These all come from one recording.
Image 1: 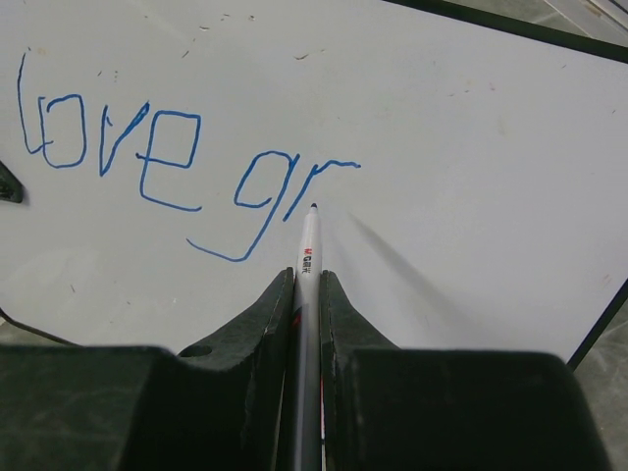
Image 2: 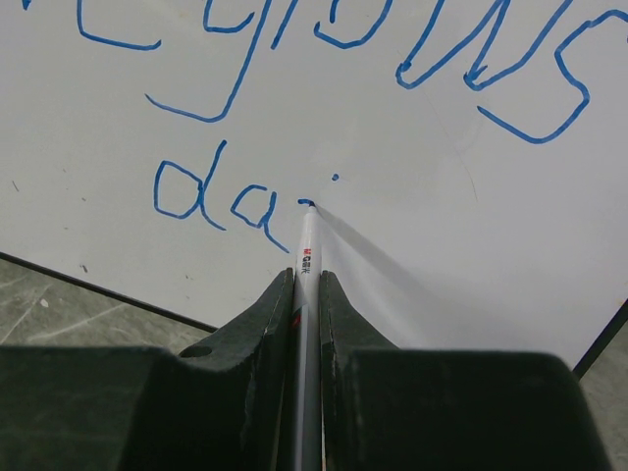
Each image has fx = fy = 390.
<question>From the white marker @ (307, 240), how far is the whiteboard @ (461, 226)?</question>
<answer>approximately 7.2 centimetres</answer>
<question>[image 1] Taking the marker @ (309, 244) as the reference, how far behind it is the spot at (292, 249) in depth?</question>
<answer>approximately 7.9 centimetres</answer>
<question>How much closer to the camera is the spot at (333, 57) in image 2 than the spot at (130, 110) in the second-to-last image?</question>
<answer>6.5 centimetres</answer>
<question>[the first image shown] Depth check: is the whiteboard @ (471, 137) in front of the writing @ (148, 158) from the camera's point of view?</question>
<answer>yes</answer>
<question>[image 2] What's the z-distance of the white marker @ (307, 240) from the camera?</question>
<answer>approximately 16.1 centimetres</answer>
